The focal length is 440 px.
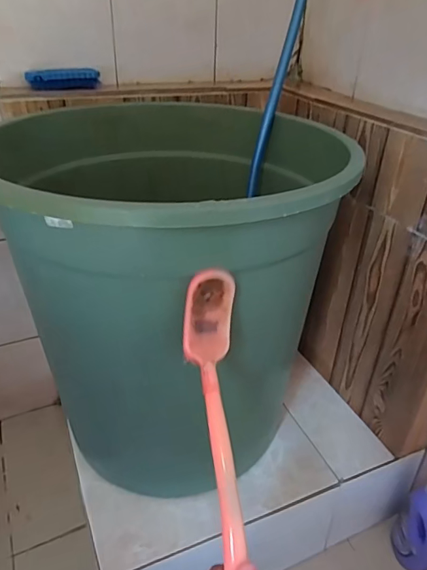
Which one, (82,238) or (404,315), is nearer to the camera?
(82,238)

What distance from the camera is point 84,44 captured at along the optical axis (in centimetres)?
76.4

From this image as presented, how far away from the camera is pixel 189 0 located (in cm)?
80.5

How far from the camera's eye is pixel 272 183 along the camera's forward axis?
2.481 feet

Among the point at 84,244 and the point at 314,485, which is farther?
the point at 314,485

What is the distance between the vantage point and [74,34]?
2.460ft

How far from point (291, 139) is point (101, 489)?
0.644 metres

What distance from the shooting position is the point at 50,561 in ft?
2.632

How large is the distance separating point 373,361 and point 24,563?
0.726m

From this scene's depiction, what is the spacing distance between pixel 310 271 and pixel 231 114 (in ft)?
1.259

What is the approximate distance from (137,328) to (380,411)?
499 millimetres

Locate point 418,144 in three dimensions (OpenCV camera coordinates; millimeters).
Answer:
(285, -194, 608)

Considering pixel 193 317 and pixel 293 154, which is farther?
pixel 293 154

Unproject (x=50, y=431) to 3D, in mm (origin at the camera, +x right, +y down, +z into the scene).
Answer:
(-373, 337, 1025)

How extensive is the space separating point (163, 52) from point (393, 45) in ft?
1.324

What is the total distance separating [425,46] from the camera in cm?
67.0

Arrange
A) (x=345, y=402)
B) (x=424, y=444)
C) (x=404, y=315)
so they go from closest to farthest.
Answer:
1. (x=404, y=315)
2. (x=424, y=444)
3. (x=345, y=402)

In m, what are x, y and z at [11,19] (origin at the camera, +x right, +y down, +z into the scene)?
(-0.316, -0.416, 0.706)

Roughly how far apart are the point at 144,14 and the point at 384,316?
2.185ft

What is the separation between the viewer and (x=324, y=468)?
75.4 cm

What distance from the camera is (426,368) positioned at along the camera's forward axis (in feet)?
2.218

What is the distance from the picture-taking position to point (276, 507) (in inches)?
27.23

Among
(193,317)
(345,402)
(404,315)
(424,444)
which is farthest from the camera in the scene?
(345,402)
